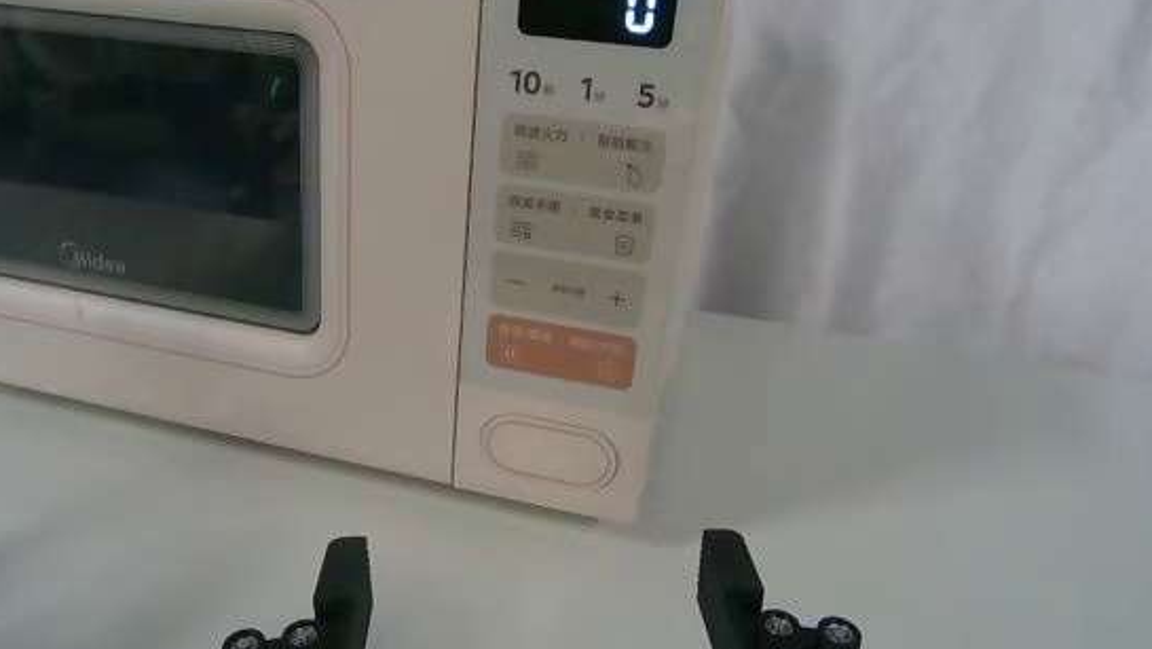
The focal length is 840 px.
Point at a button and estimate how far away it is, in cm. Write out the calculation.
Position in the image: (550, 447)
Endpoints: (480, 438), (615, 465)
Size in the image = √((615 − 480)² + (465 − 438)²) = 138 px
Real size ≈ 5.6 cm
Distance from the camera = focal length × real size ÷ size in the image = 840 × 5.6 ÷ 138 = 34.1 cm
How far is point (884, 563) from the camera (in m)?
0.36
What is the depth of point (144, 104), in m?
0.34
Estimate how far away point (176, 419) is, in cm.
39.1
